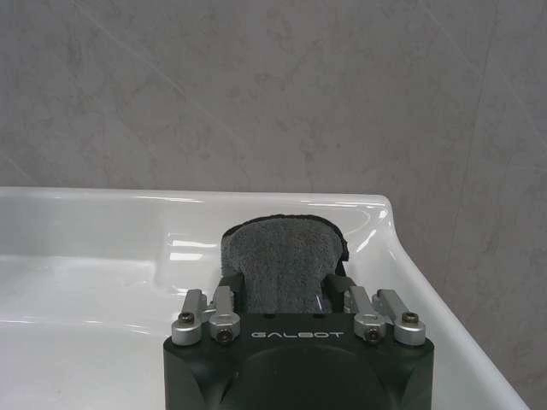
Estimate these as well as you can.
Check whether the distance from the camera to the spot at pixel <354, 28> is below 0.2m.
Nope.

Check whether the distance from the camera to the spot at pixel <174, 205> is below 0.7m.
Yep.

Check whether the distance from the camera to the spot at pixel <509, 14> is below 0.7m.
Yep.

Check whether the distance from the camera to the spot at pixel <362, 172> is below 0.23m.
Nope.

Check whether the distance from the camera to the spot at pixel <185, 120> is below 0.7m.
Yep.

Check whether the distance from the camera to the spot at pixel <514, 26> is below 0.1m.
Nope.

